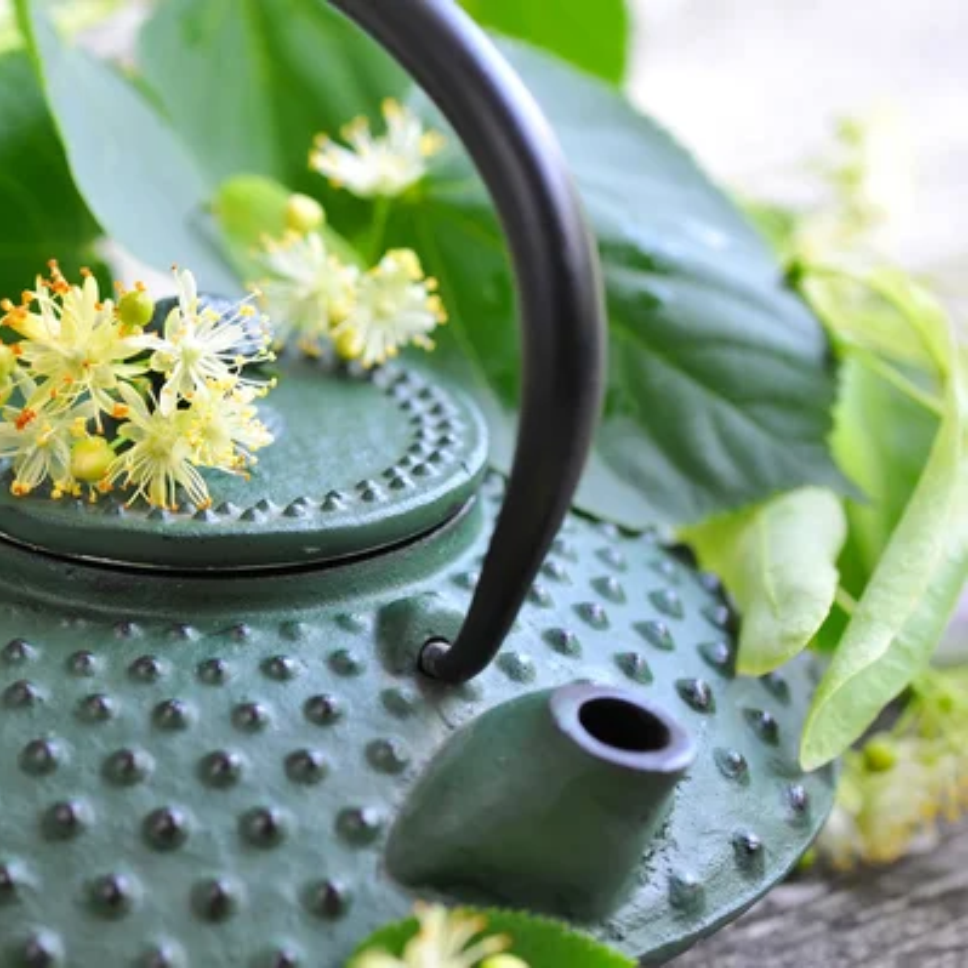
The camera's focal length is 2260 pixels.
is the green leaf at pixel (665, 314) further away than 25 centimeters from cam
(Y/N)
Y
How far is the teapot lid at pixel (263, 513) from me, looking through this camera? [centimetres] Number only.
27.9
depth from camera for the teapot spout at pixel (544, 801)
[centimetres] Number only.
25.9
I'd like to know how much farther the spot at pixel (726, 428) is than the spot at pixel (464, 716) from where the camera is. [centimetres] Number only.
8.6
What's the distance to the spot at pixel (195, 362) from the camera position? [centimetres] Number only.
27.7
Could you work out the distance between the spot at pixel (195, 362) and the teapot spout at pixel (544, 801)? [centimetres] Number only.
6.8
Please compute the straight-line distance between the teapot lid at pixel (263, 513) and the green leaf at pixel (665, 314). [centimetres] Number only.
11.2
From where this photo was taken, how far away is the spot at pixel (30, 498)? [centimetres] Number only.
28.2
